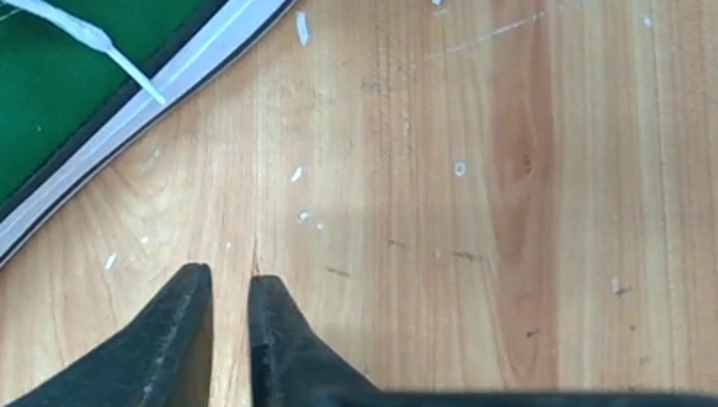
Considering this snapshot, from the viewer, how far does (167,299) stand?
0.125 metres

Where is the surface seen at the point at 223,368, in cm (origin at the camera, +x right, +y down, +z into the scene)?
(-3.5, 4.2, 19.2)

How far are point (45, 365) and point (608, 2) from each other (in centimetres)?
17.0

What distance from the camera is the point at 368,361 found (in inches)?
7.48

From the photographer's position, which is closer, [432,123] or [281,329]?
[281,329]

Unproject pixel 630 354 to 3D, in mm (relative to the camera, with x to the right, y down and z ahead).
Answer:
(62, 35, 187)

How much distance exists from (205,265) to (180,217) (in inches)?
0.90

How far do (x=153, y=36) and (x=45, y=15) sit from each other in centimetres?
2.4

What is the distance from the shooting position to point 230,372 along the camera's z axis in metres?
0.192

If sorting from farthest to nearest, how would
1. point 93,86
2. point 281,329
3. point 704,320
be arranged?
1. point 704,320
2. point 93,86
3. point 281,329

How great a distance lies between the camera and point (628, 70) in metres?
0.192

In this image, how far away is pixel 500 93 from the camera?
0.193m

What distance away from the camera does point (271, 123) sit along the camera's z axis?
0.642 feet

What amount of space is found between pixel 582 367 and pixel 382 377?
46mm

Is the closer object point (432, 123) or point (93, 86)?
point (93, 86)

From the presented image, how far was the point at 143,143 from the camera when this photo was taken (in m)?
0.197

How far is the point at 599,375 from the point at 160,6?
0.133 m

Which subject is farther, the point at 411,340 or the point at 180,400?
the point at 411,340

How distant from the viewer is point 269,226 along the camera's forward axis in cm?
19.4

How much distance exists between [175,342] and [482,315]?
0.101 m

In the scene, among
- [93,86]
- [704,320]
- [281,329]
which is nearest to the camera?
[281,329]

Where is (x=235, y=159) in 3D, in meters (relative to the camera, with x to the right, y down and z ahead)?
(-0.032, -0.012, 0.196)

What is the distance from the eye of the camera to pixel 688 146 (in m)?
0.190
